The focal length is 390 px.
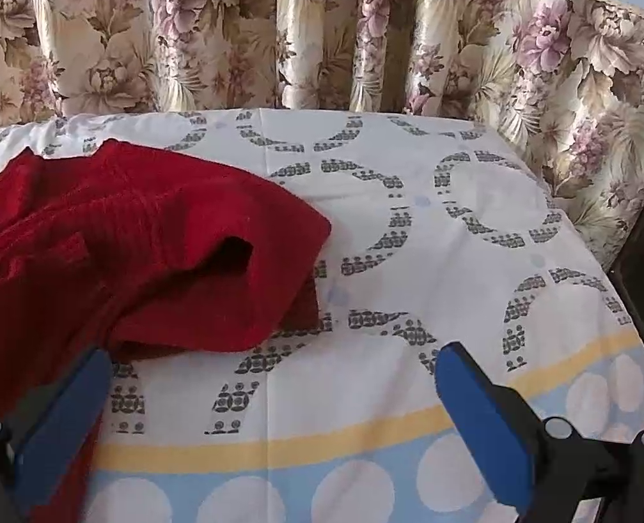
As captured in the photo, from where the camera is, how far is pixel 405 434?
0.218 metres

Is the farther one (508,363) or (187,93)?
(187,93)

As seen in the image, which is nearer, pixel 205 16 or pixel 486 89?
pixel 205 16

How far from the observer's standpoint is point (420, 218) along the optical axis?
0.364m

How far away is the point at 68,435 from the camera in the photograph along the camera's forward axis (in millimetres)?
75

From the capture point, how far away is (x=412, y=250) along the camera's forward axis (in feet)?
1.089

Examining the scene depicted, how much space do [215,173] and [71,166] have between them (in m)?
0.173

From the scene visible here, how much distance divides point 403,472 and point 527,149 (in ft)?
1.739

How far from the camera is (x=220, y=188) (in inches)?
11.59

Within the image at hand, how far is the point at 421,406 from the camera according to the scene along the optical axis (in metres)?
0.232

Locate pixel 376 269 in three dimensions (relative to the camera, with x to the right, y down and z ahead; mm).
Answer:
(44, 6, 314)

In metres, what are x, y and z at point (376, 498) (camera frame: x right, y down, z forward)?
(0.034, 0.132, 0.189)

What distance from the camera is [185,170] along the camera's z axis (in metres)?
0.367

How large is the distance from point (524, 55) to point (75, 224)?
1.990 ft

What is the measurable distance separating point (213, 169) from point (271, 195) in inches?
3.83

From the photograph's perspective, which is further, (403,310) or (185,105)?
(185,105)

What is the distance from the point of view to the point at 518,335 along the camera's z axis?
27.4cm

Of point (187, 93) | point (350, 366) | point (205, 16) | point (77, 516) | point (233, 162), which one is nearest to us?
point (77, 516)

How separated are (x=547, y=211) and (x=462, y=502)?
1.065 ft

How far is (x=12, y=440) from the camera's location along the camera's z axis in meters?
0.057

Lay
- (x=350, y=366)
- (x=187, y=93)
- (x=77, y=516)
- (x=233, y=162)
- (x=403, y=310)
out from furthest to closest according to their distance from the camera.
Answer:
(x=187, y=93) > (x=233, y=162) > (x=403, y=310) > (x=350, y=366) > (x=77, y=516)

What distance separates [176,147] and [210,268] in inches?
8.83

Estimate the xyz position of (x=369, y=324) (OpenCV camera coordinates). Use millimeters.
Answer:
(34, 44, 275)
